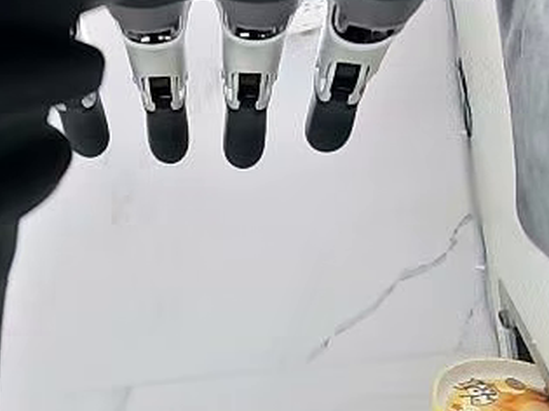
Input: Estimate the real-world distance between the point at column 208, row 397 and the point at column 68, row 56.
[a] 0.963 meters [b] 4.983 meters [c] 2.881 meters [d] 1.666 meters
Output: [a]
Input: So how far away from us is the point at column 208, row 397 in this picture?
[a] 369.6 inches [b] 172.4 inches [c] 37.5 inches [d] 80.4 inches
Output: [c]
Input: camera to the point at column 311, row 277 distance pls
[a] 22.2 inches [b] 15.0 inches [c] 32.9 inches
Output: [c]
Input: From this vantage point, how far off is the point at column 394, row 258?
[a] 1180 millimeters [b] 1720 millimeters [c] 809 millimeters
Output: [c]
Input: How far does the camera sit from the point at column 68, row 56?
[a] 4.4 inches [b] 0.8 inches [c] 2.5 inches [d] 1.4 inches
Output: [c]
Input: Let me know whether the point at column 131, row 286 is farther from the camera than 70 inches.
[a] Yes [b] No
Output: [b]
